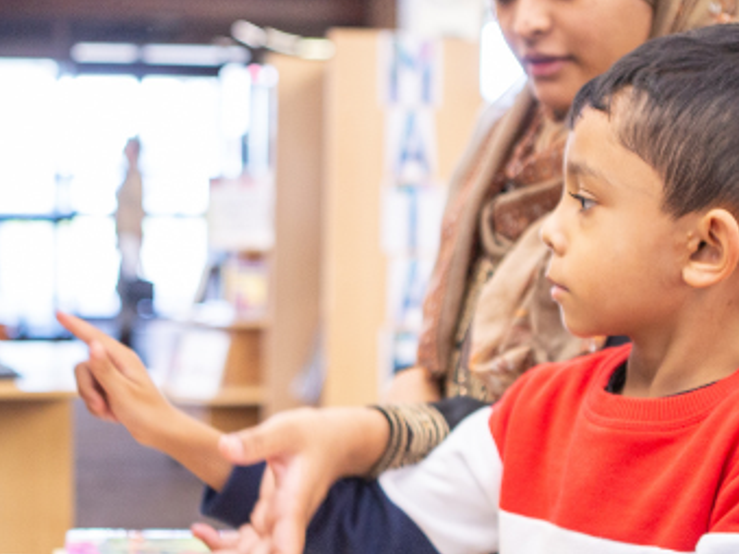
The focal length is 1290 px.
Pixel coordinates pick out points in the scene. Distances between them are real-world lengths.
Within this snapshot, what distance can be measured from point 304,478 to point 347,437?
0.05m

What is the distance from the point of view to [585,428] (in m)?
0.91

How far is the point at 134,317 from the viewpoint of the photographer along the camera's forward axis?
7573mm

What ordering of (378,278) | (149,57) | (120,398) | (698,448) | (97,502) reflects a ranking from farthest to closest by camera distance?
1. (149,57)
2. (97,502)
3. (378,278)
4. (120,398)
5. (698,448)

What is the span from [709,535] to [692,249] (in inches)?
7.3

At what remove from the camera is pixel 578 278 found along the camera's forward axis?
87 cm

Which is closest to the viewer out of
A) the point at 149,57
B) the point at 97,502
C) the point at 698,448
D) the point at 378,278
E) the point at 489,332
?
the point at 698,448

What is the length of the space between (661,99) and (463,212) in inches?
21.0

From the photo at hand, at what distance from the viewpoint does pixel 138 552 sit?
4.06 feet

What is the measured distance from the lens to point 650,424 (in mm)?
873

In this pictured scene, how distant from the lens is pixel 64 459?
2881 mm

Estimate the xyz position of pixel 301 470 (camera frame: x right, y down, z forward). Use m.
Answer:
(-0.05, 0.15, 1.02)

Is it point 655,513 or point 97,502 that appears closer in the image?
point 655,513

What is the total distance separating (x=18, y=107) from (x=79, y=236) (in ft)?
3.29

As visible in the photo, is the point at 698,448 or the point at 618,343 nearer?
the point at 698,448

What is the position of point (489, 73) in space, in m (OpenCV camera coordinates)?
(0.48, -0.81, 5.14)

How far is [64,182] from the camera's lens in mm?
9187

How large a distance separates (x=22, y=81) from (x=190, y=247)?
166cm

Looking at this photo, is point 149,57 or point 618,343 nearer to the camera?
point 618,343

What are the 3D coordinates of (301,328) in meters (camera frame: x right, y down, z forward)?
(-0.23, 0.17, 4.38)

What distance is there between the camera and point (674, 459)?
0.85m

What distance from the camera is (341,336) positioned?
4049mm

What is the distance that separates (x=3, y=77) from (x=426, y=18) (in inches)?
127
